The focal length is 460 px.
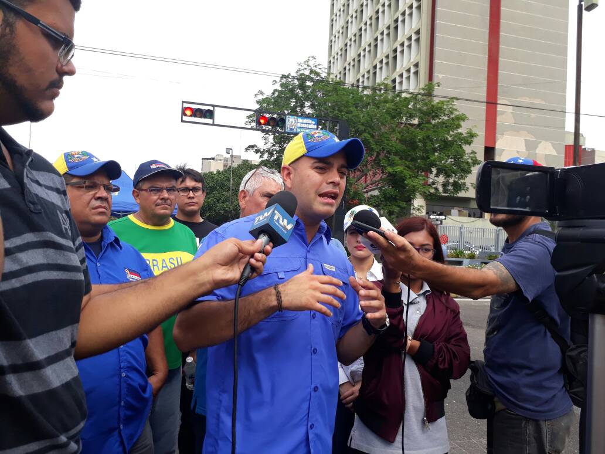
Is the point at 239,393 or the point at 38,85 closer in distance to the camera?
the point at 38,85

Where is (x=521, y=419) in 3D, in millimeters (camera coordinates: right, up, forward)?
(1255, -1101, 2623)

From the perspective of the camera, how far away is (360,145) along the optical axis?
231 cm

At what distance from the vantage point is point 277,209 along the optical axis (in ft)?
5.61

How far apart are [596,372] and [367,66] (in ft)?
159

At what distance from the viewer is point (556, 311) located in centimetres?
259

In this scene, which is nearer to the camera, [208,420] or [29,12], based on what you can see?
[29,12]

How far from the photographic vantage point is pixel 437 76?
35.8m

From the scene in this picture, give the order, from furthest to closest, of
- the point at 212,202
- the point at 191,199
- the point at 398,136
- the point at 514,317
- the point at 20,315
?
the point at 212,202
the point at 398,136
the point at 191,199
the point at 514,317
the point at 20,315

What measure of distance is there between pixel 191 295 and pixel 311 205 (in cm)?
92

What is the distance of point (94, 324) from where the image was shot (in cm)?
144

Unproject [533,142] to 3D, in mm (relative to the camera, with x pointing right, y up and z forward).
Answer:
(19522, 7101, 38625)

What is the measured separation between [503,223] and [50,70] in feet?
8.22

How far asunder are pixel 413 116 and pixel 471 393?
24080mm

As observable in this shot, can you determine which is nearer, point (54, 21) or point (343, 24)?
point (54, 21)

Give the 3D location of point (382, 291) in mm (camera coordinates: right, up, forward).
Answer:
(426, -345, 2436)

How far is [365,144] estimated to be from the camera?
23516 mm

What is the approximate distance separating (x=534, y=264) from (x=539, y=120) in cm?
4193

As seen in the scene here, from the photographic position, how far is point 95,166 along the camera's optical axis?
3020mm

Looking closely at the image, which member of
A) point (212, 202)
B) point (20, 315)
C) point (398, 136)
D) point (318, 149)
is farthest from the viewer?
point (212, 202)

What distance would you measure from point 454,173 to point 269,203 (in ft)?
81.4

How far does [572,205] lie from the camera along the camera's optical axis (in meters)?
1.63

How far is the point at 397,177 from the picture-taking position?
2394cm
